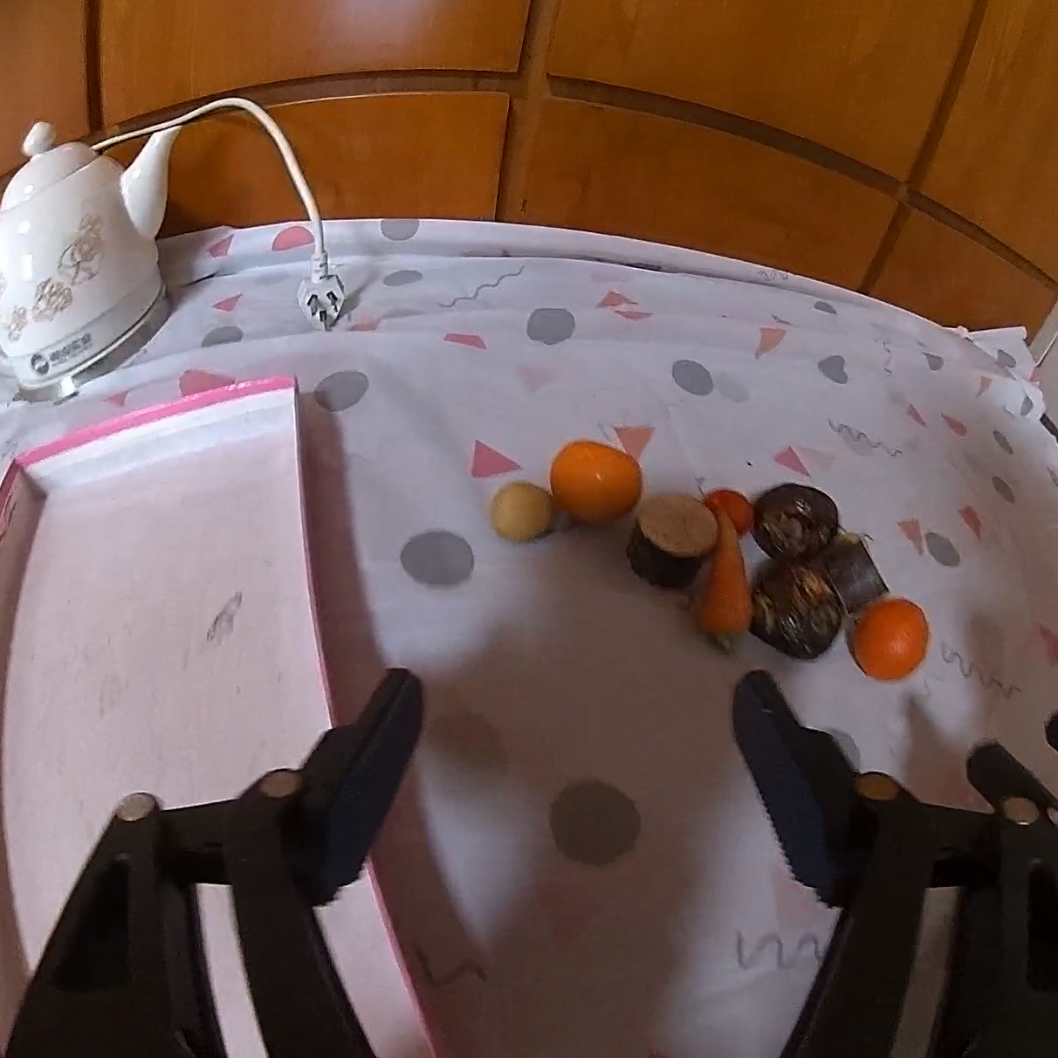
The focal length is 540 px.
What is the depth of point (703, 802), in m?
0.172
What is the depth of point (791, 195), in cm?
39.6
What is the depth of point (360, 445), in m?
0.242
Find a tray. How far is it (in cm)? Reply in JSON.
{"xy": [136, 642], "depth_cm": 16.0}
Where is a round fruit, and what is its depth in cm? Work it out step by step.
Location: (597, 484)
Edges: (551, 469), (639, 498)
Size in pixels = √((639 - 551)² + (498 - 469)²) = 93 px
Real size ≈ 4.0 cm
Distance from the camera = focal length · real size / size in pixels = 540 · 4.0 / 93 = 23.2 cm
